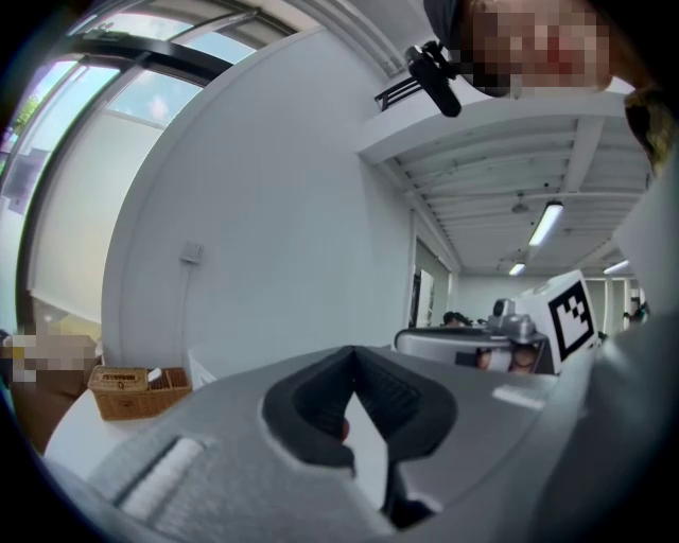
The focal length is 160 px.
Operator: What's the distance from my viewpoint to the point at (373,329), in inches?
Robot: Around 56.7 inches.
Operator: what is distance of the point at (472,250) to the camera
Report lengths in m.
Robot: Around 3.305 metres.
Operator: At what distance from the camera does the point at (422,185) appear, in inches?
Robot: Around 69.8 inches.
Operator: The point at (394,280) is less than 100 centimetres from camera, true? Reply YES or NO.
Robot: NO.
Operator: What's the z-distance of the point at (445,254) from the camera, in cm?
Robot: Around 337.9 centimetres.
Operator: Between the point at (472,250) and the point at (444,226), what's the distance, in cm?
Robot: Around 148.8 centimetres.
